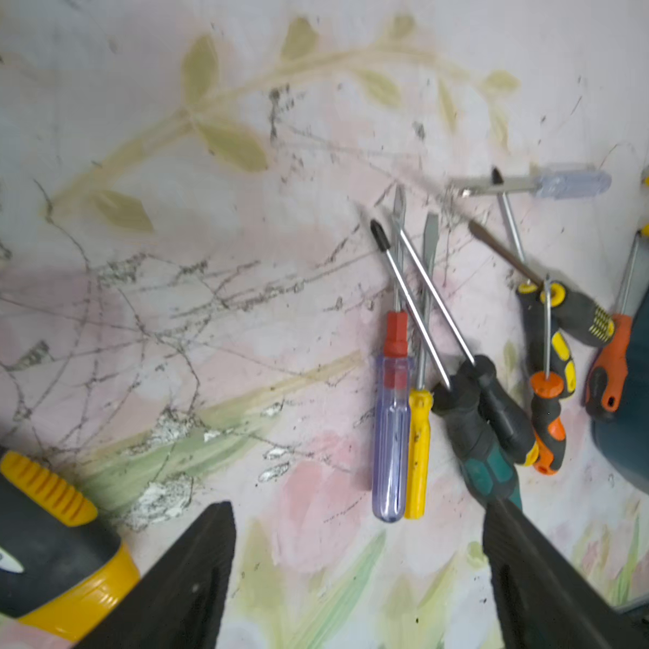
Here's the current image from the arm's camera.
(1) If the hand sits mid-frame, which side of it, right or left, has more room to spare because of the black-handled screwdriver at (508,417)?
Solution: left
(2) In a vertically flipped version of this photo, is the yellow-handled screwdriver at (422,399) on the left or right?
Solution: right
